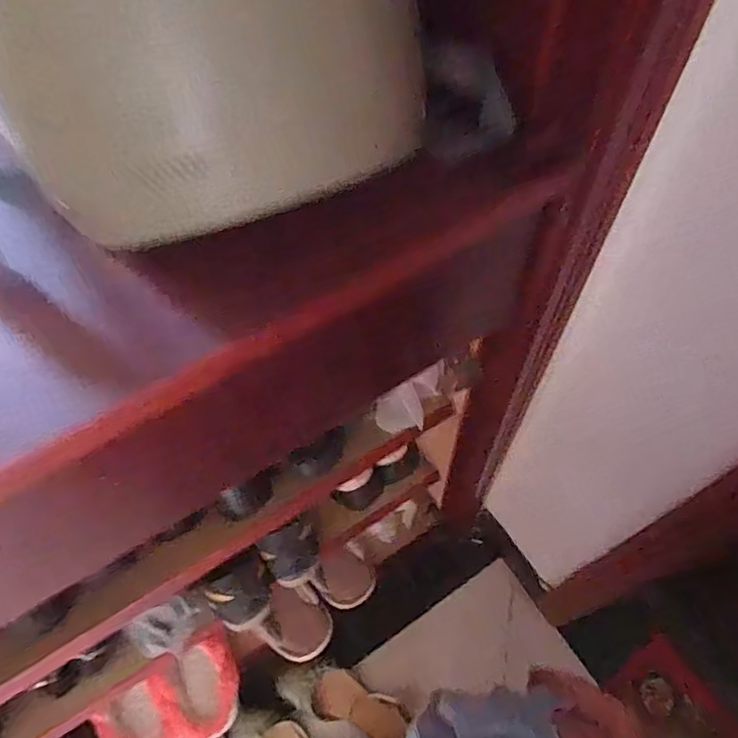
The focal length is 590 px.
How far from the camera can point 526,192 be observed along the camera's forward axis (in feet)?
1.110

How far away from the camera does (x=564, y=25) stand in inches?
10.52

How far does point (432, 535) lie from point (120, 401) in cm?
96.7

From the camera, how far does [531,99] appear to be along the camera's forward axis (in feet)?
0.980

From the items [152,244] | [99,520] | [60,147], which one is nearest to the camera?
[60,147]

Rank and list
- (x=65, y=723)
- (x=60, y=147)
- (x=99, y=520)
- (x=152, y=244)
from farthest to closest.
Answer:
(x=65, y=723) > (x=99, y=520) > (x=152, y=244) > (x=60, y=147)

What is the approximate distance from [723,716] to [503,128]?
1.192 metres

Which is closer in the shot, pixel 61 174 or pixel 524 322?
pixel 61 174

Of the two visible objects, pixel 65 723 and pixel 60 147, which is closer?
pixel 60 147

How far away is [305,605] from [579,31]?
876mm

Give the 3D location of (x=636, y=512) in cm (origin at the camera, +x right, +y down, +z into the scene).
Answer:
(42.2, 22.7, 89.2)

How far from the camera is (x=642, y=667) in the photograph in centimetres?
102.1

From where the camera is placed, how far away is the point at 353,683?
3.258 feet

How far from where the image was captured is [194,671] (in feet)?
2.936

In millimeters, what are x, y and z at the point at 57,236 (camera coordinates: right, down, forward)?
(-149, -63, 295)

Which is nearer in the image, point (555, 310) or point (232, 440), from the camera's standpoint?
point (555, 310)

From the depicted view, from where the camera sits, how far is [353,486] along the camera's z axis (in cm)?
81.4

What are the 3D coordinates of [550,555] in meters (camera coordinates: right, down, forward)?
(0.328, 0.337, 1.033)

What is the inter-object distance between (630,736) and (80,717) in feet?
2.474

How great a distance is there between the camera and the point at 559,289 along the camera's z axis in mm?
433

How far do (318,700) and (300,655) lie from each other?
0.129 m

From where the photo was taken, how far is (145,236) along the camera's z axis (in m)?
0.289

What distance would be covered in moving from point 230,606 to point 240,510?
20.2 centimetres
